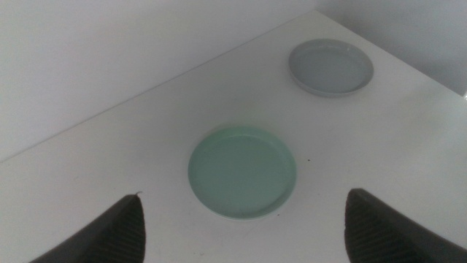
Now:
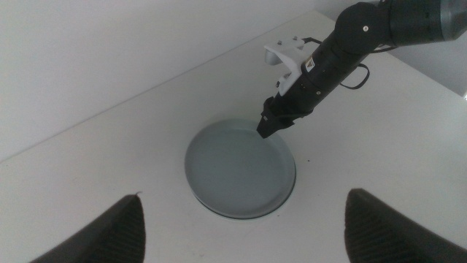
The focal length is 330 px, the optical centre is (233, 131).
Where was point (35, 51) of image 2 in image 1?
[36, 52]
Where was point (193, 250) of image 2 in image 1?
[194, 250]
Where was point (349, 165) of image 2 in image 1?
[349, 165]
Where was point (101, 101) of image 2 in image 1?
[102, 101]
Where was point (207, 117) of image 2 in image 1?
[208, 118]
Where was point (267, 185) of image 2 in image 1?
[267, 184]
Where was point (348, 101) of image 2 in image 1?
[348, 101]
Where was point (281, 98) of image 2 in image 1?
moved
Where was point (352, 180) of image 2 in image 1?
[352, 180]
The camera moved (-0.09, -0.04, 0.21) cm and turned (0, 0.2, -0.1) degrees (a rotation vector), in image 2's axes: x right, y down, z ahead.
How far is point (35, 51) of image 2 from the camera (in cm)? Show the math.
Match in image 1: (36, 52)
Lens distortion: small
Corrected for the turn = (36, 52) rotated by (0, -0.2, 0.1) degrees = (35, 51)
Parallax in x = 35 - 35 = 0 px, too small to triangulate
Depth by eye: about 51.9 cm
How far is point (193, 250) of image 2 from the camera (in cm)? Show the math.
Match in image 1: (194, 250)
Lens distortion: small
Corrected for the turn = (194, 250) rotated by (0, -0.2, 0.1) degrees = (193, 250)
Parallax in x = 193 - 193 = 0 px, too small to triangulate
Depth by eye: about 50.1 cm
